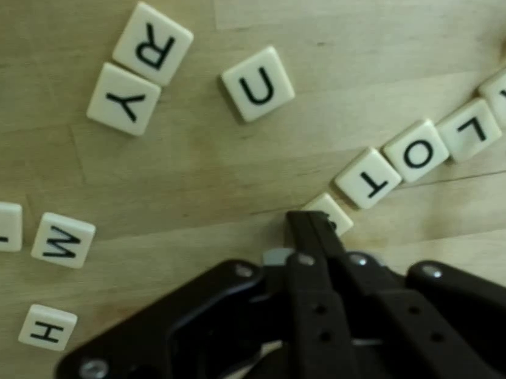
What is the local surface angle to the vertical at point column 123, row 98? 89°
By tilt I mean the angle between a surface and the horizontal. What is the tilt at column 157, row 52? 1°
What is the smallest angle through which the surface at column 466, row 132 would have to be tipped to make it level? 2°
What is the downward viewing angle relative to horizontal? 61°
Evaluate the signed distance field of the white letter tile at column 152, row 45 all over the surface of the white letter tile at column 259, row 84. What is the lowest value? 14 millimeters
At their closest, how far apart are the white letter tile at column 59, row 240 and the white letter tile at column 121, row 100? 39 millimeters
